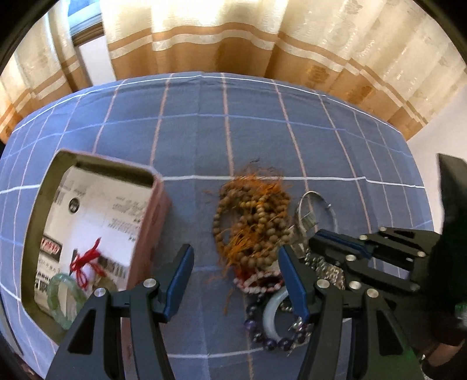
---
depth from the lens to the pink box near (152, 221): 13.1 centimetres
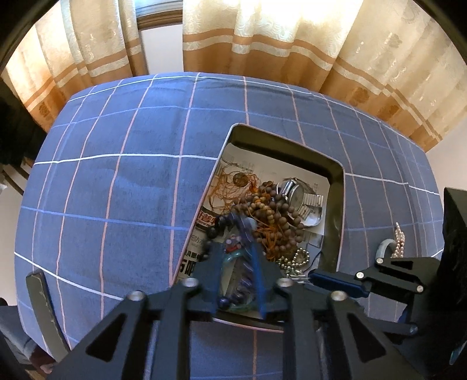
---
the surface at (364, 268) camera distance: 19.8 centimetres
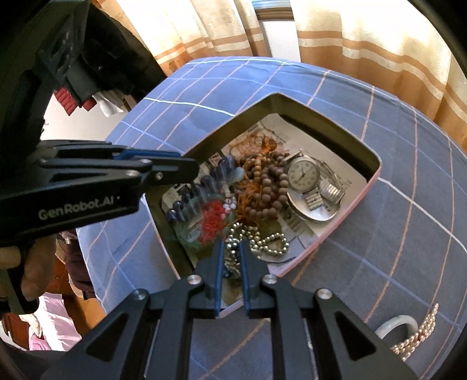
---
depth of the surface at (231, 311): 11.0 centimetres
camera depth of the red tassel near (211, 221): 16.8 centimetres
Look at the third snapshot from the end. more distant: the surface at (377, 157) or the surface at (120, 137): The surface at (377, 157)
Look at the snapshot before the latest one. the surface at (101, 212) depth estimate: 17.9 centimetres
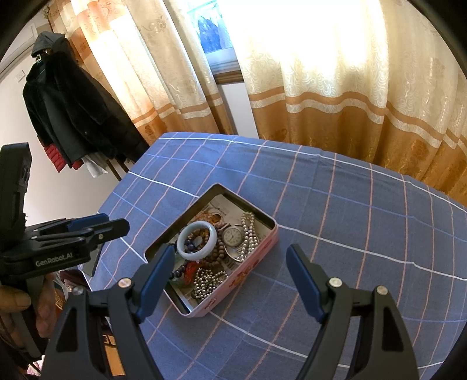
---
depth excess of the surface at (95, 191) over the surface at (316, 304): 112.1 centimetres
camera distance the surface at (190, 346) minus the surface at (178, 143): -34.6 centimetres
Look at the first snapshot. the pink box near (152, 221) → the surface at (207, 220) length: 5.6 centimetres
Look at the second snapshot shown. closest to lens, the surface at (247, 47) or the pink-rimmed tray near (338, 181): The pink-rimmed tray near (338, 181)
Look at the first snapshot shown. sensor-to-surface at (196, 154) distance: 19.3 centimetres
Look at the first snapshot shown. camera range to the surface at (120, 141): 18.3 centimetres
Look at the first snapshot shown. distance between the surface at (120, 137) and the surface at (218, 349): 26.4 centimetres
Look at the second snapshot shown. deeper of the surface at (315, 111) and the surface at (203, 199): The surface at (315, 111)
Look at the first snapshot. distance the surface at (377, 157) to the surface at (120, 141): 41.8 centimetres
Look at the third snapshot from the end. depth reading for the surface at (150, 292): 16.0 centimetres
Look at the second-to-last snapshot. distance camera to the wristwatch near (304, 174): 15.6 centimetres
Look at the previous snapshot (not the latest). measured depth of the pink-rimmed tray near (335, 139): 15.3 centimetres
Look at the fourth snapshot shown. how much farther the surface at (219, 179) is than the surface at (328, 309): 34.3 centimetres
